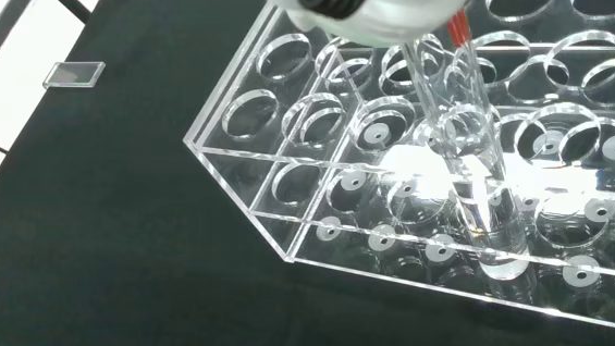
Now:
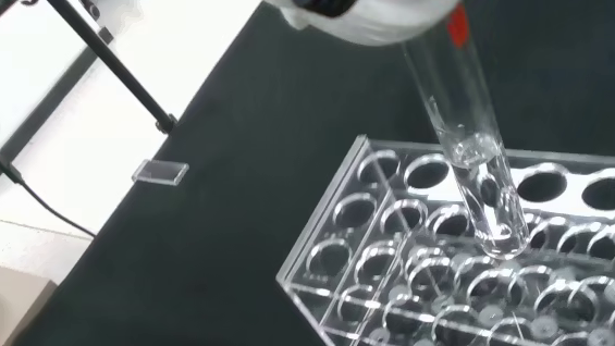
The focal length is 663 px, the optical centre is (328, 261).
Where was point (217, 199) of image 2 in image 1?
[138, 94]
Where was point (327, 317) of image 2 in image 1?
[259, 199]
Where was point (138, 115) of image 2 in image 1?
hidden
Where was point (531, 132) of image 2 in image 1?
out of view
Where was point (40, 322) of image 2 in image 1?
out of view
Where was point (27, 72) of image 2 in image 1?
out of view
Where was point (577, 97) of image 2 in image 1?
out of view
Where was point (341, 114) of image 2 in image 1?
out of view
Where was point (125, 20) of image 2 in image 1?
out of view
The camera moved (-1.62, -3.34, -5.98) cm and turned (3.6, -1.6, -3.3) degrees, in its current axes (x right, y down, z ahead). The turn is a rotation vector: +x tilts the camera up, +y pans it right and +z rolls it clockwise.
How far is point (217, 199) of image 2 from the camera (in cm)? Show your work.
Match in image 1: (138, 94)
Lens distortion: small
With the camera's turn undone = (138, 94) rotated by (-3.6, 1.6, 3.3) degrees = (169, 129)
Shift in y = 129 - 199 = -70 px
Pixels from centre = 129 - 261 = -132 px
Depth = (focal length * move down - pixels from centre * move ahead) / shift = (663 * (-3.34) - (-132) * (-5.98)) / (-70) = (-2214.42 - 789.36) / (-70) = -3003.78 / (-70) = 42.9 cm
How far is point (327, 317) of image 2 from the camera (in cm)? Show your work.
Match in image 1: (259, 199)
Lens distortion: small
With the camera's turn undone = (259, 199) rotated by (-3.6, 1.6, 3.3) degrees = (280, 238)
Shift in y = 238 - 317 = -79 px
Pixels from centre = 238 - 261 = -23 px
Depth = (focal length * move down - pixels from centre * move ahead) / shift = (663 * (-3.34) - (-23) * (-5.98)) / (-79) = (-2214.42 - 137.54) / (-79) = -2351.96 / (-79) = 29.8 cm
